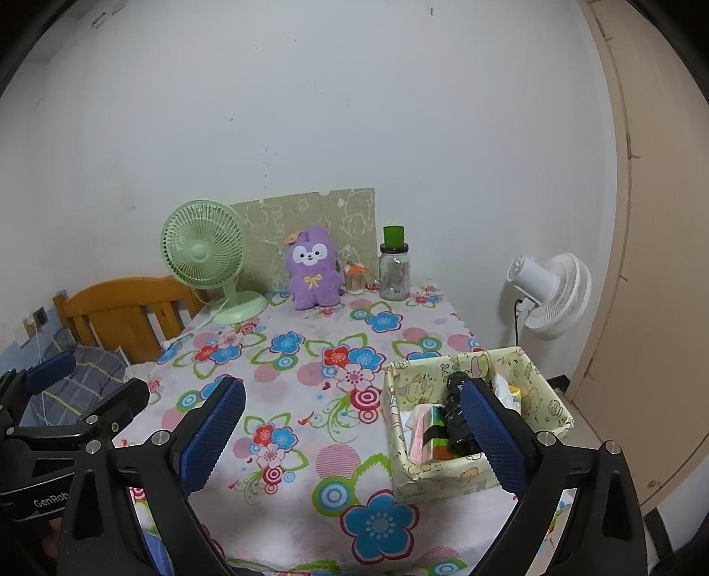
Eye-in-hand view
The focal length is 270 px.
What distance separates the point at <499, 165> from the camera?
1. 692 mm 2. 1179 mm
1.

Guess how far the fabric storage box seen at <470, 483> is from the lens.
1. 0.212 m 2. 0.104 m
1.

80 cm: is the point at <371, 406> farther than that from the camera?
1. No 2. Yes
1.

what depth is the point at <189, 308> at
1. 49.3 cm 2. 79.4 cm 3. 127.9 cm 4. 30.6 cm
2.

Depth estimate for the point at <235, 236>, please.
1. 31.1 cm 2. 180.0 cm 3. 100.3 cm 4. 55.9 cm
4.

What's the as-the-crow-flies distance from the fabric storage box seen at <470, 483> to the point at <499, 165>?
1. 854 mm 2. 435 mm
1.

